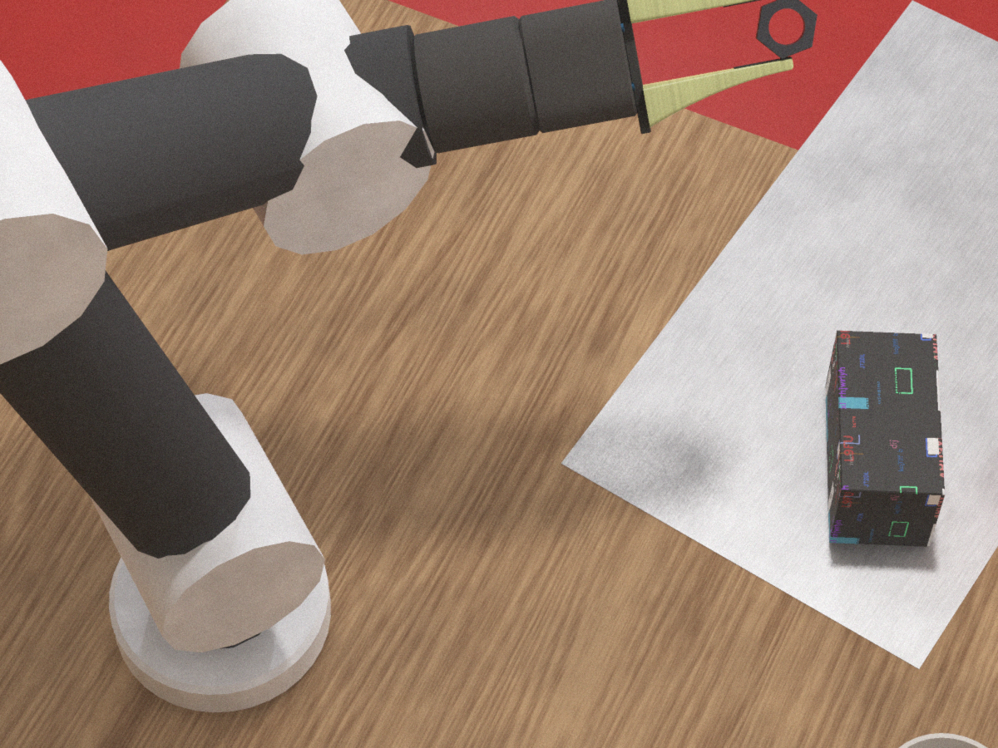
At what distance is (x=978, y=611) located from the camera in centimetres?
167.1

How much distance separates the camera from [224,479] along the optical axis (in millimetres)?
1474

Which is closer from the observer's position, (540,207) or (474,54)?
(474,54)

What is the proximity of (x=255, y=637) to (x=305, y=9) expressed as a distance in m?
0.419

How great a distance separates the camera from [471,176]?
1862 millimetres

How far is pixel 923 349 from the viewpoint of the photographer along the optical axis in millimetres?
1694

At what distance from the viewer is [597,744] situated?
1621mm

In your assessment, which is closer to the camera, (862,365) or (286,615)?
(286,615)

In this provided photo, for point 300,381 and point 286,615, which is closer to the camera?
point 286,615

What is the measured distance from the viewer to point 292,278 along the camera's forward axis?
1.814 meters

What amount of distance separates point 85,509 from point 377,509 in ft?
0.653

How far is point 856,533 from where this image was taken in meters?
1.684

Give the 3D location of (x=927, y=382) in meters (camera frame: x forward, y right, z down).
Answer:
(1.680, 0.286, 0.006)

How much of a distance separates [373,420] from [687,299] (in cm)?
24.3

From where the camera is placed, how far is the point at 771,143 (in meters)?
1.878

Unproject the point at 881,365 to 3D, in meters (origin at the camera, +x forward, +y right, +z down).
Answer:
(1.687, 0.256, -0.006)

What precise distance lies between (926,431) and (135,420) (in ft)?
1.853
